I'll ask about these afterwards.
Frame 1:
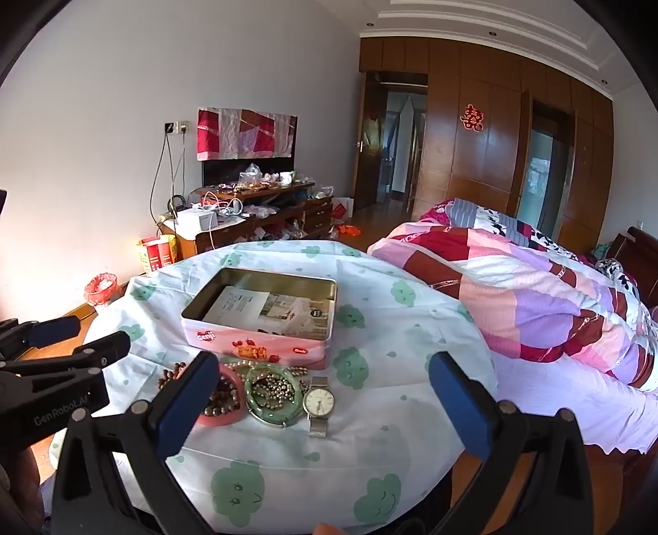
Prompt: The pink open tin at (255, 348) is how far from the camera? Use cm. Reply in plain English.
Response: The pink open tin at (255, 348) sits about 28.6cm away.

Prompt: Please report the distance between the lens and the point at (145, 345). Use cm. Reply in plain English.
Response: 27.3cm, roughly.

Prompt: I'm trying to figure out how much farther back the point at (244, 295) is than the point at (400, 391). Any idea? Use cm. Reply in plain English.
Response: By about 15.6cm.

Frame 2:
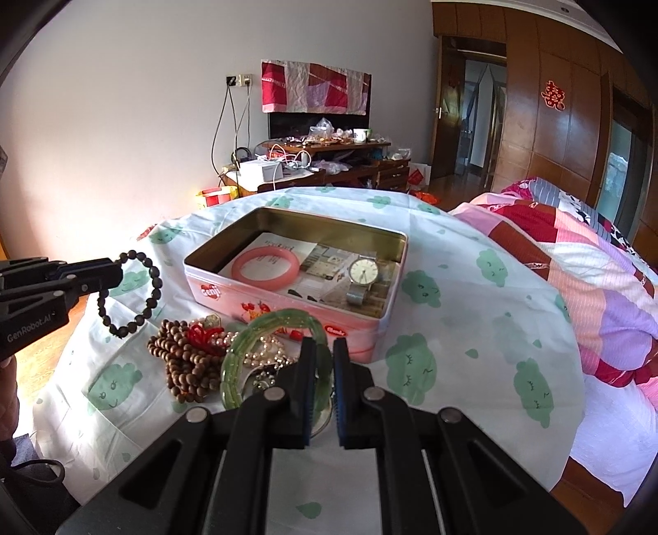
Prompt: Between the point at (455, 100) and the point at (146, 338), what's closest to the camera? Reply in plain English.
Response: I'd say the point at (146, 338).

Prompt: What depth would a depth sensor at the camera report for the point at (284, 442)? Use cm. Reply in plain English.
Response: 6.5cm from the camera.

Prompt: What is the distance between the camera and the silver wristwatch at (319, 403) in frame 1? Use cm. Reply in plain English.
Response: Its depth is about 22.9cm.

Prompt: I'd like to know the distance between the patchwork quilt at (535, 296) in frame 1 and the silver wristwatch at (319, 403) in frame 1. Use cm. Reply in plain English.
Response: I'd say 62.9cm.

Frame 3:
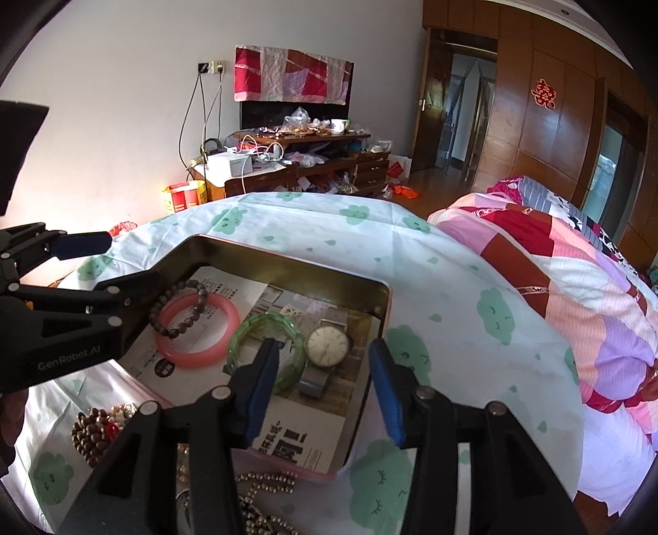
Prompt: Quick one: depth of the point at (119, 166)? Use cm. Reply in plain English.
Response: 92.8cm from the camera.

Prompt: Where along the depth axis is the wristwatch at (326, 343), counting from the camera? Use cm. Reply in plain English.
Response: Somewhere near 17.3cm.

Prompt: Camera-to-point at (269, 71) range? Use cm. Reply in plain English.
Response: That's 104.4cm.

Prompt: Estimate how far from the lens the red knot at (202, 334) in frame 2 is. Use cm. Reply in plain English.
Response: It's roughly 19.0cm from the lens.

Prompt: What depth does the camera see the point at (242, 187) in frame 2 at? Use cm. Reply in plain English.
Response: Depth: 130.4cm.

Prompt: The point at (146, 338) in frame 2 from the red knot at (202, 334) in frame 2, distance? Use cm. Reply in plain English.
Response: I get 6.6cm.

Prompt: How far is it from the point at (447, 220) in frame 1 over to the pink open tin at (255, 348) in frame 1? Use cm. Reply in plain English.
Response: It's about 132.8cm.

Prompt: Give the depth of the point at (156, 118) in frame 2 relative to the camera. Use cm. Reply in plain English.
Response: Its depth is about 96.3cm.

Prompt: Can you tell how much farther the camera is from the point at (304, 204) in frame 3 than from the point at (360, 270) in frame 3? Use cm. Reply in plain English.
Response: My estimate is 9.8cm.

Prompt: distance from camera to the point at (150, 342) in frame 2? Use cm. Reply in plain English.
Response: Estimated at 18.1cm.

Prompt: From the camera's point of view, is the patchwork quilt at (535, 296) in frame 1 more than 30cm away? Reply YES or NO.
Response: YES.

